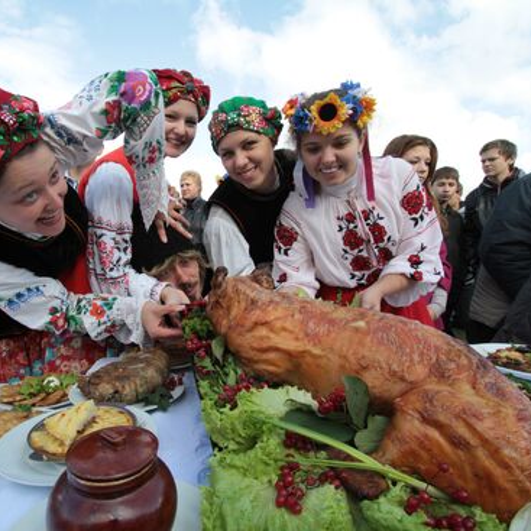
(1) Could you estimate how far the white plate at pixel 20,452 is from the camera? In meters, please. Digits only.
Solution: 0.845
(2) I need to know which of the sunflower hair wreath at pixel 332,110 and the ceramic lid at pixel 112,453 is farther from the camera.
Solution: sunflower hair wreath
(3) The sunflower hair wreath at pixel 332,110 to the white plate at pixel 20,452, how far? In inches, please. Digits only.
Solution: 42.3
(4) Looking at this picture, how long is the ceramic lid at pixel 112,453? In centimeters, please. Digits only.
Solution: 10.3
